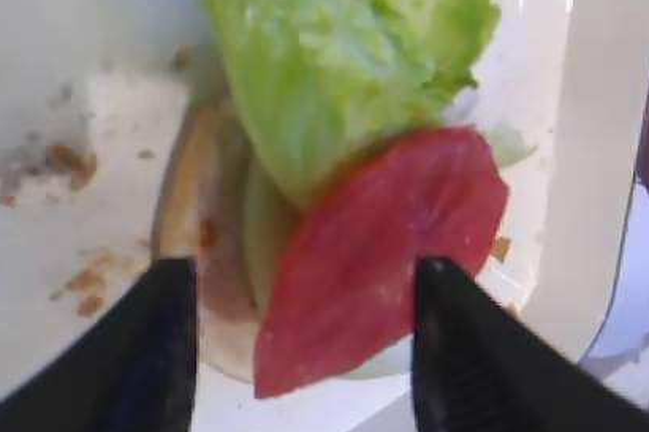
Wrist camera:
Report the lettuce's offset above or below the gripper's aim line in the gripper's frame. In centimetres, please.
up 4.0 cm

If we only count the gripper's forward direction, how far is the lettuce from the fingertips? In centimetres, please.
2.2 cm

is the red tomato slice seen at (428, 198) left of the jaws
no

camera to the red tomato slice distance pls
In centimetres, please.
16.5 cm

